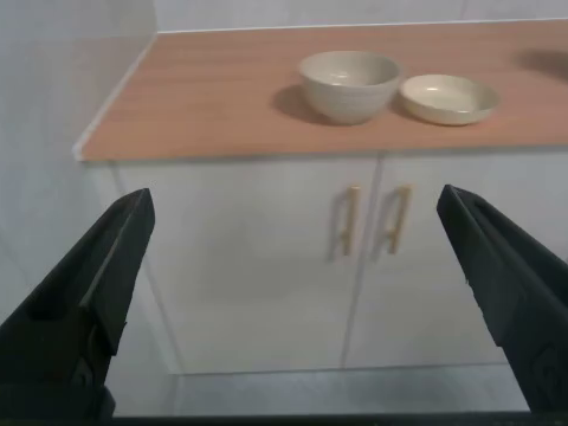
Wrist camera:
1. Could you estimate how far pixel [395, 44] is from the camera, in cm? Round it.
84 cm.
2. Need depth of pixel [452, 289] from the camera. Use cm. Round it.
69 cm.
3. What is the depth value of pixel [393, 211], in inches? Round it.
22 in.
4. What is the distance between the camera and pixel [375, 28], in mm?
896 mm.
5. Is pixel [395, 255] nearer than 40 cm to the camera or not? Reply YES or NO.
NO.
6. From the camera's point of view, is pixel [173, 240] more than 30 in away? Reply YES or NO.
NO.
